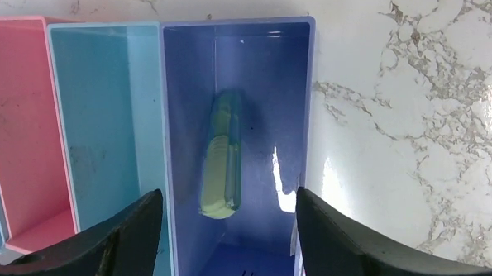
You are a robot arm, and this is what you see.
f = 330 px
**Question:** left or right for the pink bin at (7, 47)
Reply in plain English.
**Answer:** The pink bin at (7, 47)? left.

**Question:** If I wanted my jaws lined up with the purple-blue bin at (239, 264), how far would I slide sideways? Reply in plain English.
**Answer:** Estimate: 0.7 cm to the right.

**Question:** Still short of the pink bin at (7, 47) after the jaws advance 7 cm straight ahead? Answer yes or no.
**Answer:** Yes.

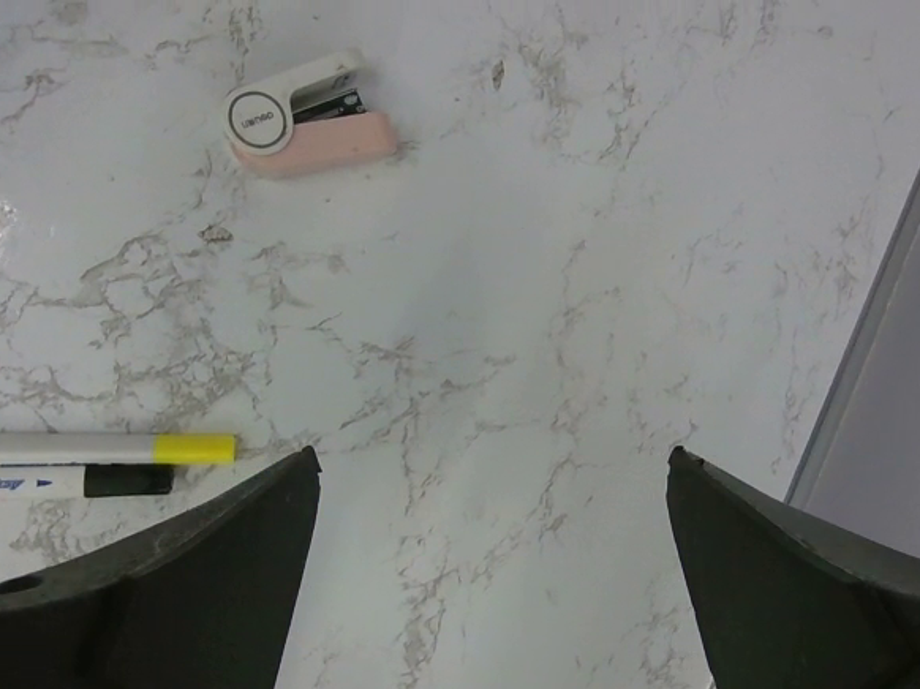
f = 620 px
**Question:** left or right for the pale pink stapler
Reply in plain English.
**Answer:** The pale pink stapler? left.

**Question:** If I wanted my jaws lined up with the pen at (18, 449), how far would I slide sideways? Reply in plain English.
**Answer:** Estimate: 18.0 cm to the left.

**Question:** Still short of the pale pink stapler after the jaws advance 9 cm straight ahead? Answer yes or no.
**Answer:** Yes.

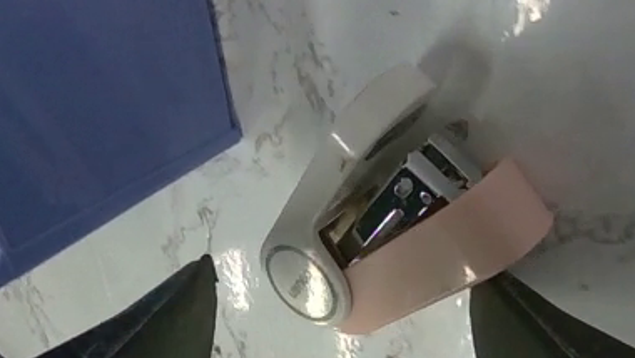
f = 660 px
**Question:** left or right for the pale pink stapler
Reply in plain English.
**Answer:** The pale pink stapler? right.

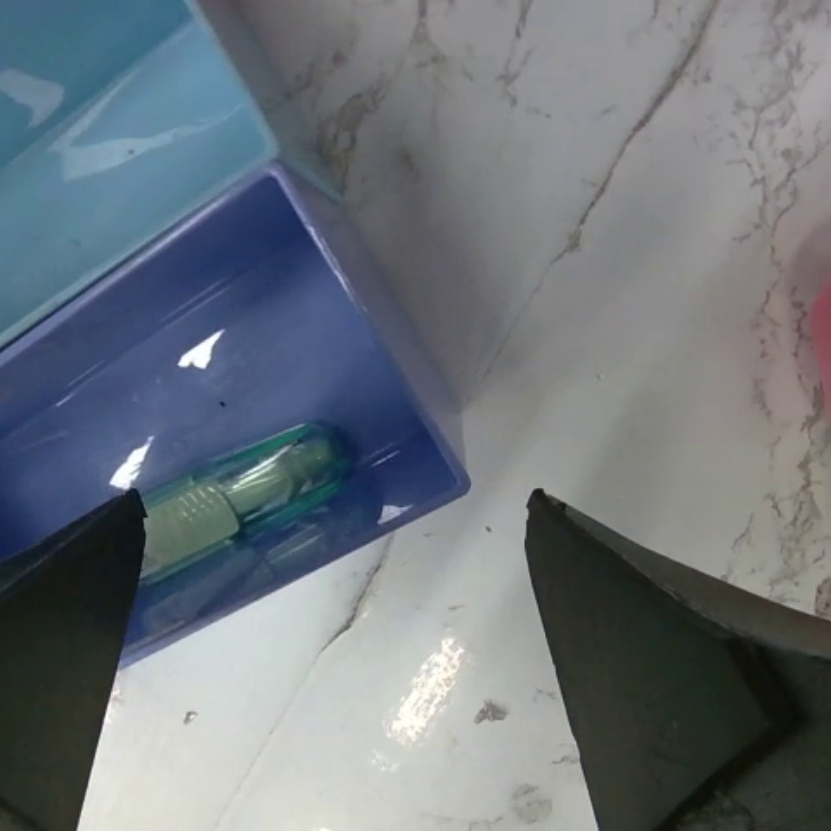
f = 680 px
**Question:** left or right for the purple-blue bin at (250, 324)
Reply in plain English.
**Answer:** The purple-blue bin? left.

